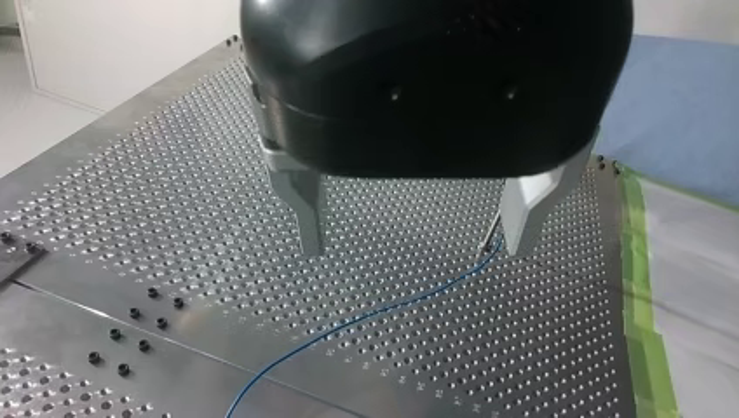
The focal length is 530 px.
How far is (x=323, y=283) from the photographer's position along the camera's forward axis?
0.625 metres

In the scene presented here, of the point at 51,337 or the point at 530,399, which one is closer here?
the point at 51,337

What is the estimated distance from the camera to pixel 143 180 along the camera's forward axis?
0.696 m

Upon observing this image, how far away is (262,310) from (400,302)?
0.162 metres

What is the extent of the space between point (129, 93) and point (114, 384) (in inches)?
63.31

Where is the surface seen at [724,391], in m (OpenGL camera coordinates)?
(0.419, -0.199, -0.636)

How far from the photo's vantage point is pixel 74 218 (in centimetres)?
61.8

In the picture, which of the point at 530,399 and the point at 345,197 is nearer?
the point at 530,399

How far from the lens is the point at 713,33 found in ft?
3.367

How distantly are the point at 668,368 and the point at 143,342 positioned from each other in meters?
0.596

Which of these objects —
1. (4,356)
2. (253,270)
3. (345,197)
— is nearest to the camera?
(4,356)

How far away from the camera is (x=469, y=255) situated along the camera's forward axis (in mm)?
725

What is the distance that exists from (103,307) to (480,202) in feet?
1.772

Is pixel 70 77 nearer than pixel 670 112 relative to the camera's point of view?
No

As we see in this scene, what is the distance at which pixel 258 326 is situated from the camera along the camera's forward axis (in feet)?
1.830

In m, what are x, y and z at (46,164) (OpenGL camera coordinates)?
(-0.420, 0.078, -0.677)

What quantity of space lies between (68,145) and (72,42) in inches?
51.96

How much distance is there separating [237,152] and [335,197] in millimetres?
167

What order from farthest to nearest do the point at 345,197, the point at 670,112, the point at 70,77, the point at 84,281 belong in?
the point at 70,77, the point at 670,112, the point at 345,197, the point at 84,281

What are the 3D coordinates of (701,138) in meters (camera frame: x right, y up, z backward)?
(0.702, 0.188, -1.144)

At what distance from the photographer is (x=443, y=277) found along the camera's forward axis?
0.678 m

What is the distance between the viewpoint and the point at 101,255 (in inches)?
23.02

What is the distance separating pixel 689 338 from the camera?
0.696 m
